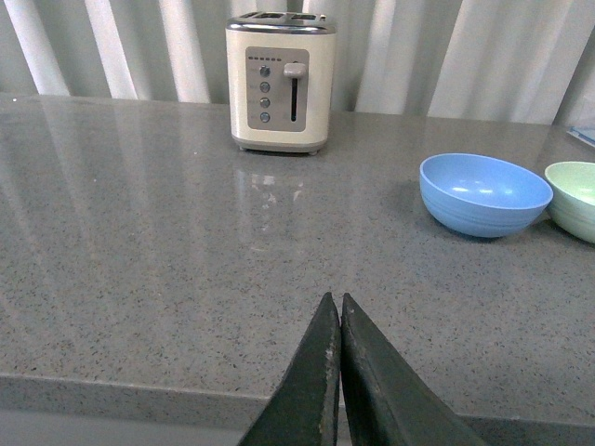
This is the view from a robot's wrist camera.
How far into the scene is the spot at [330, 190], counting from the camera in mm? Digits only.
=> 485
Is the spot at [446, 270] or the spot at [205, 45] the nearer one?
=> spot at [446, 270]
does the spot at [297, 276] sit further than 220 mm away from the lens
Write 1 for yes and 0 for no.
=> 1
Length of the straight line joining the spot at [297, 276] and the spot at [569, 63] in mm? Digits only.
=> 751
Find the depth of the spot at [209, 65]. Give it in mm. Digits only.
=> 789
